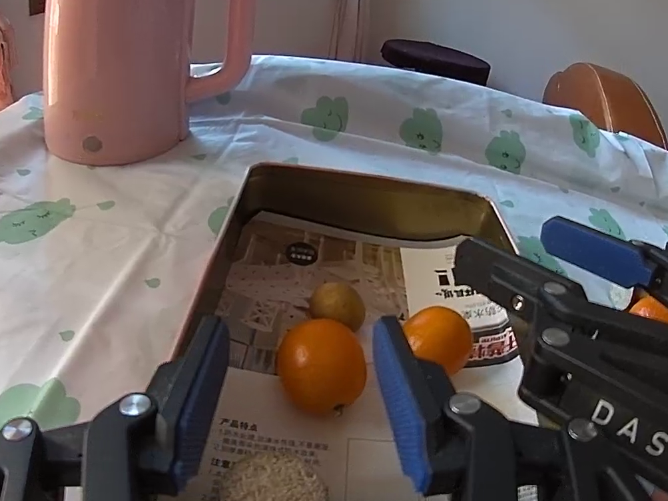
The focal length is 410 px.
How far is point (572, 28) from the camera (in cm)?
180.3
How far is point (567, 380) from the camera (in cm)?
7.4
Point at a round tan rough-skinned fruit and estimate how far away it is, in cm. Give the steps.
Position in the image: (338, 302)
Edge pixels: (311, 295), (365, 312)
Apparent span = √((365 − 311)² + (312 − 295)²) = 57 px
Real span ≈ 2.6 cm
Distance = focal length × real span ÷ apparent span = 410 × 2.6 ÷ 57 = 18.7 cm
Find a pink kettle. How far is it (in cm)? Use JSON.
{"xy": [120, 0], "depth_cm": 25.1}
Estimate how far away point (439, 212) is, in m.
0.24
